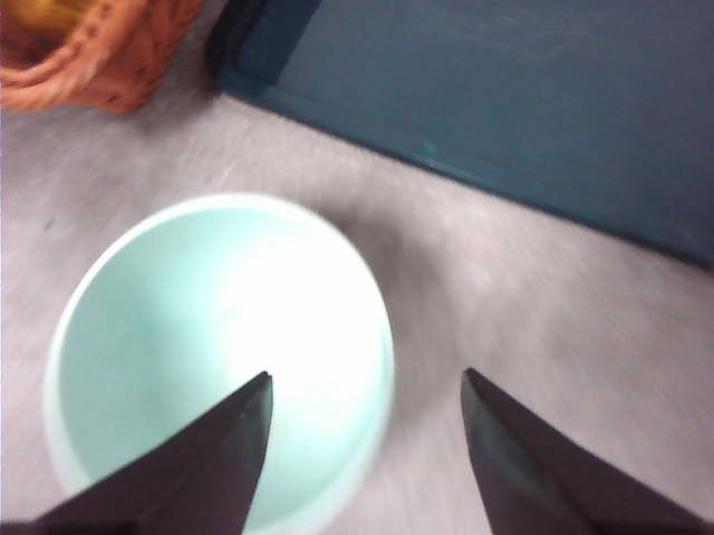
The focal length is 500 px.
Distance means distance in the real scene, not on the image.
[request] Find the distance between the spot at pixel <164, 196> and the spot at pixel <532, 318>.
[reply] About 180 mm
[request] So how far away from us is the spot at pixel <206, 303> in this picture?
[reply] About 223 mm
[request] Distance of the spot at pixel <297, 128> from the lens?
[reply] About 242 mm
